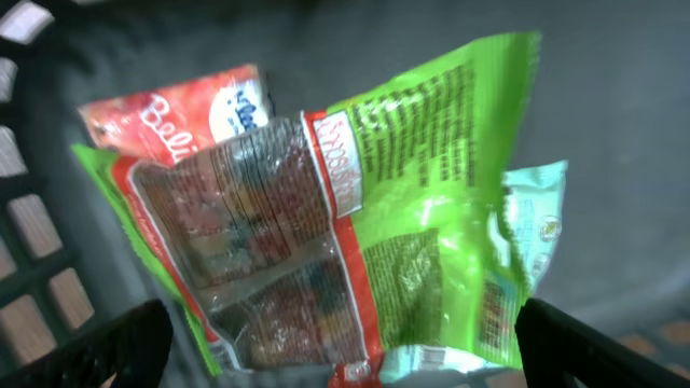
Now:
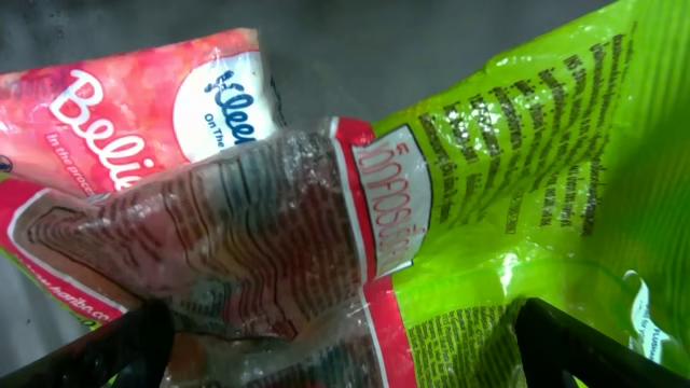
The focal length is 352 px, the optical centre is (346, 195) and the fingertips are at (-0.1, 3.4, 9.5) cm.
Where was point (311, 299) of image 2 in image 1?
[301, 231]
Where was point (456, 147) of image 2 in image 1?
[370, 123]
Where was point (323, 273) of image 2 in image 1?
[304, 207]
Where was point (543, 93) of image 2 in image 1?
[418, 96]
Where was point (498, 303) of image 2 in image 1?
[418, 231]
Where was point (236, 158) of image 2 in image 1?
[249, 136]
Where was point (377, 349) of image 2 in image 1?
[343, 264]
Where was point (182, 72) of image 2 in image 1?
[213, 93]
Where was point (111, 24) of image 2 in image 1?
[166, 64]
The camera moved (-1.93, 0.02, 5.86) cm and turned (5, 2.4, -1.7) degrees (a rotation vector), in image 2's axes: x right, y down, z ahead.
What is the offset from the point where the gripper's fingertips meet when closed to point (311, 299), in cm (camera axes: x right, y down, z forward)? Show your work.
In image 1: (301, 231)
Lens distortion: small
Without the rotation = (301, 231) rotated by (-5, -2.4, 1.7) degrees = (284, 261)
Shift in y = 261 − 299 = -38 px
Pixels from centre = 261 − 195 = 66 px
Depth = (focal length × move down − pixels from centre × move ahead) / shift = (352 × 0.02 − 66 × 5.86) / (-38) = (7.04 − 386.76) / (-38) = -379.72 / (-38) = 10.0 cm
Right of the camera = (x − centre x) × depth / focal length = (311 − 346) × 10.0 / 352 = -1.0 cm
Down from the camera = (y − centre y) × depth / focal length = (299 − 195) × 10.0 / 352 = 3.0 cm
Offset = (right, down, depth) − fingertips = (-1.0, 3.0, 10.0) − (-0.1, 3.4, 9.5) = (-0.9, -0.4, 0.5) cm
Between the fingers? maybe
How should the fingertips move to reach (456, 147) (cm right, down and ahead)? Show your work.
In image 1: (370, 123)
Lens distortion: small
Without the rotation = (370, 123) rotated by (-5, -2.4, 1.7) degrees = (357, 155)
Shift in x = 357 − 456 = -99 px
Pixels from centre = 357 − 346 = 11 px
Depth = (focal length × move right − pixels from centre × move ahead) / shift = (352 × (-1.93) − 11 × 5.86) / (-99) = (-679.36 − 64.46) / (-99) = -743.82 / (-99) = 7.5 cm
Right of the camera = (x − centre x) × depth / focal length = (456 − 346) × 7.5 / 352 = 2.3 cm
Down from the camera = (y − centre y) × depth / focal length = (147 − 195) × 7.5 / 352 = -1.0 cm
Offset = (right, down, depth) − fingertips = (2.3, -1.0, 7.5) − (-0.1, 3.4, 9.5) = (2.4, -4.4, -2.0) cm
Between the fingers? no
